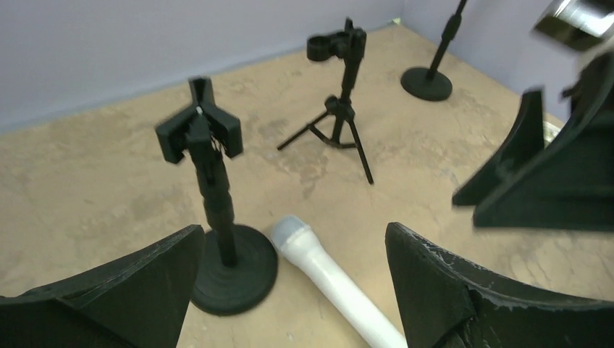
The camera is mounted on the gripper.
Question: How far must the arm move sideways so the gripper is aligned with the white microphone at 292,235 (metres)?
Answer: Around 0.013 m to the left.

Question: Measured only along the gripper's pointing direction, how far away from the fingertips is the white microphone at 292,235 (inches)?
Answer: The white microphone at 292,235: 4.2 in.

